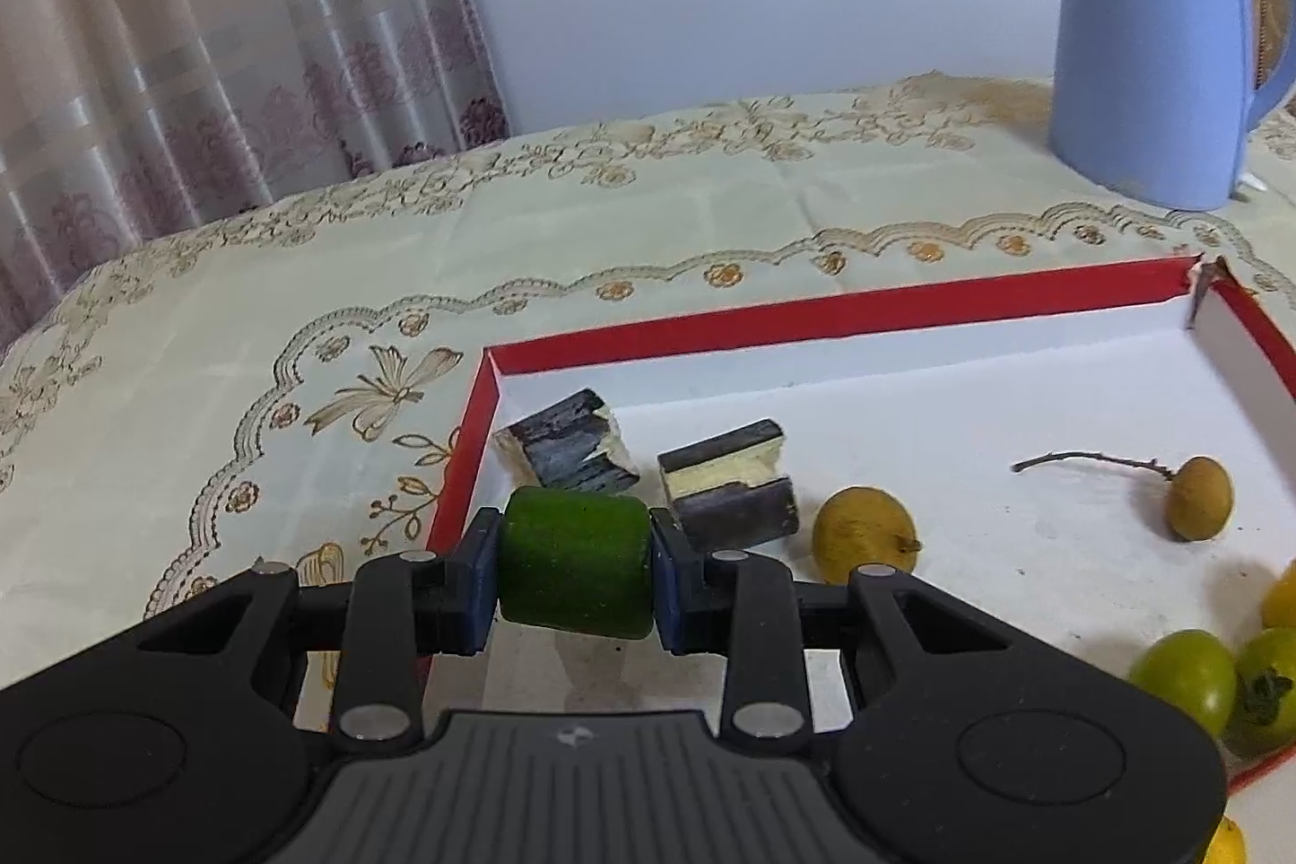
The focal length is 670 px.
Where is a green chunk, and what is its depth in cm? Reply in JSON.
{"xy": [570, 550], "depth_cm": 12.8}
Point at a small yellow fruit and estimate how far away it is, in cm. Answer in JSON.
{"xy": [859, 526], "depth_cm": 16.0}
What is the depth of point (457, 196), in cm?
46.0
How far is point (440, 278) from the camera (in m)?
0.372
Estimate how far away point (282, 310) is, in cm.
38.8
